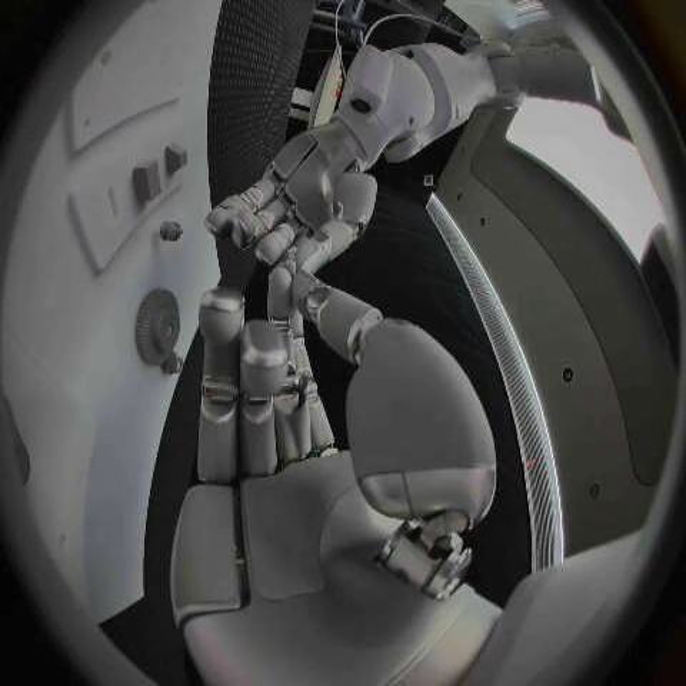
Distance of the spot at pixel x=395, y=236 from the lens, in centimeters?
about 154.3 centimeters

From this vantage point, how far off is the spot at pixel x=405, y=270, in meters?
about 1.329 meters

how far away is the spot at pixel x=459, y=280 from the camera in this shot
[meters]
about 1.585 meters

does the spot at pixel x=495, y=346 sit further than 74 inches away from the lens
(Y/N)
N

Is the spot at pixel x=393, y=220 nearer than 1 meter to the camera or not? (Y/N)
N

